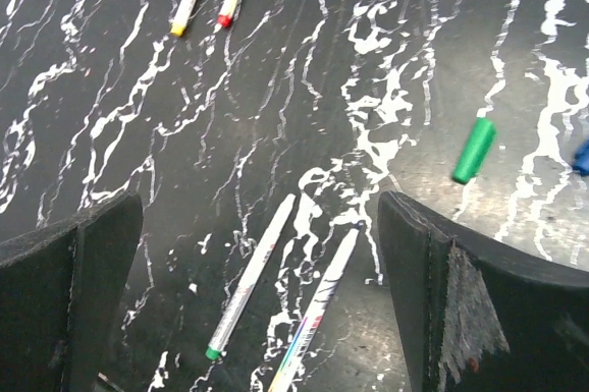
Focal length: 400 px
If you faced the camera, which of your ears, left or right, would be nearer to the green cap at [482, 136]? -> left
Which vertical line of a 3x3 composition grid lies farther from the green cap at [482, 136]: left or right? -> left
